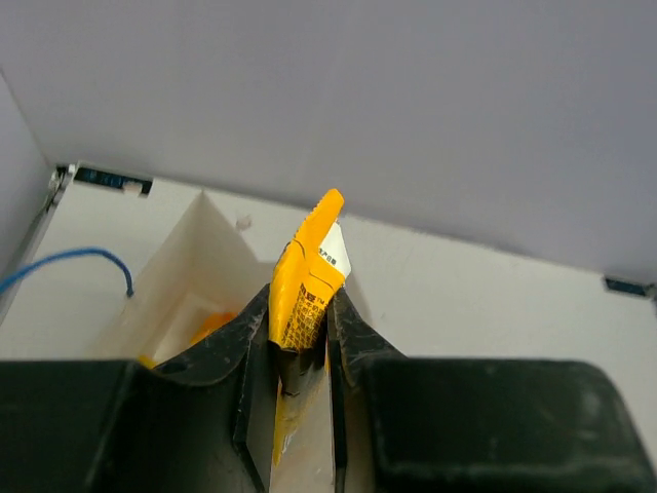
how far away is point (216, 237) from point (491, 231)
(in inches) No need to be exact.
21 inches.
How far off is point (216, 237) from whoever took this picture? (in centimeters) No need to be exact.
36 centimeters.
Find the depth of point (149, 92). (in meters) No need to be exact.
0.51 meters.
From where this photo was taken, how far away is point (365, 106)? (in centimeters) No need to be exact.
51 centimeters.
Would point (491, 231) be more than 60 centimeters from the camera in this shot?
Yes.
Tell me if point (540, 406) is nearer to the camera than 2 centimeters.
No.
